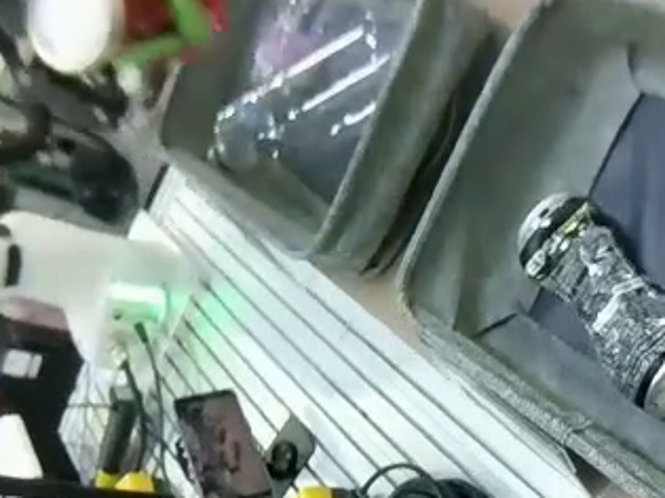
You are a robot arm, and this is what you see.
Relative to the camera, the surface at [252, 437] is deeper than the surface at [58, 55] by 18.4 in.
Along the camera's viewing axis, the surface at [205, 496] is 28.6 in out.
Going straight from the surface at [547, 380] to the surface at [617, 169] covers 5.4 in.
The surface at [205, 496] and the surface at [252, 437] sit about 3.5 in from each other.
The depth at the surface at [547, 380] is 17.4 in.
Taking depth into account, the surface at [58, 55] and the surface at [362, 70] are 14.1 in apart.
The surface at [362, 70] is at a depth of 25.3 in.
